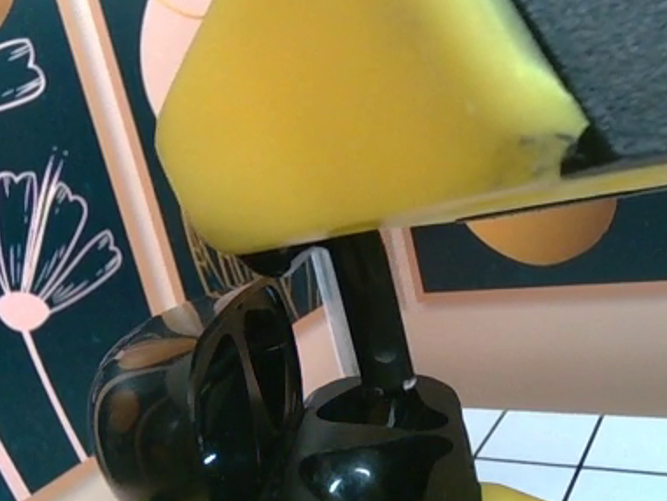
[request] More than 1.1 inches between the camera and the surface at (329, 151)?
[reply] Yes.
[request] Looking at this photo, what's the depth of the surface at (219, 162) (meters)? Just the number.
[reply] 0.06
